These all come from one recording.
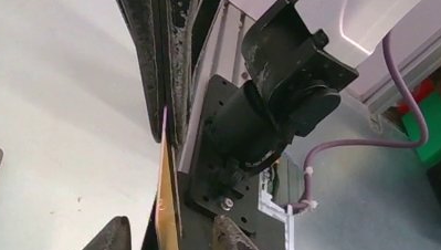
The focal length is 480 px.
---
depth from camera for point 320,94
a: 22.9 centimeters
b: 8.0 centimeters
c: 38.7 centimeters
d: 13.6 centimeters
c: 38.7 centimeters

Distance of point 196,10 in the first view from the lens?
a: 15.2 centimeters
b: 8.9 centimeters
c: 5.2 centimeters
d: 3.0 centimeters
a: 15.2 centimeters

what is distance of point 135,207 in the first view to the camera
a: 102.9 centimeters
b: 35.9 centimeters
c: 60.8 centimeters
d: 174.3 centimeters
b: 35.9 centimeters

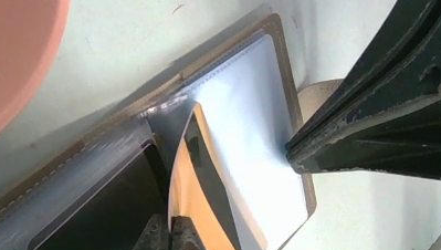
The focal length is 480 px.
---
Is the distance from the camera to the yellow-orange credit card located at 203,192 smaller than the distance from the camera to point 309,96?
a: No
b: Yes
b: Yes

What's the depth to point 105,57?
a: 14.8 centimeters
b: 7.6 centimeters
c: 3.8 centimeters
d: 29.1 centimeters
a: 14.8 centimeters

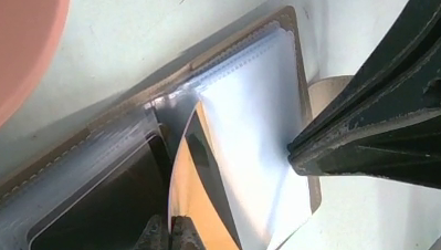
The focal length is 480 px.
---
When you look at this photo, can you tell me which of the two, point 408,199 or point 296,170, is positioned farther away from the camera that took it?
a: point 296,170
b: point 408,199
b: point 408,199

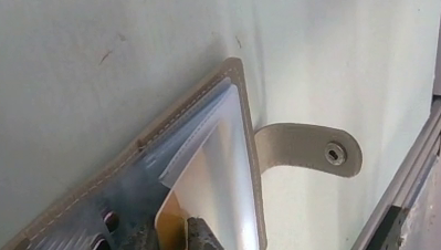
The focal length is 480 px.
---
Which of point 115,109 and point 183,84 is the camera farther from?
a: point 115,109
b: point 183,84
b: point 183,84

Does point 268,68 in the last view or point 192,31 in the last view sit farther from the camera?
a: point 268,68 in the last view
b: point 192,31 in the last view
a: point 268,68 in the last view

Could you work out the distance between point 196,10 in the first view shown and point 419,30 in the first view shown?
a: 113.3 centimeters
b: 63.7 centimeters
b: 63.7 centimeters

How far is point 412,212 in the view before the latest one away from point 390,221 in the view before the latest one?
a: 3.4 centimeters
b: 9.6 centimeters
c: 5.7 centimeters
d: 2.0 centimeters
a: 3.4 centimeters

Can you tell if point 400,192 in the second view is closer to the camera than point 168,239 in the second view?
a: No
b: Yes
a: No

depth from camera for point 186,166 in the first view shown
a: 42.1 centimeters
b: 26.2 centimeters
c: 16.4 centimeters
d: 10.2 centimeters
a: 42.1 centimeters

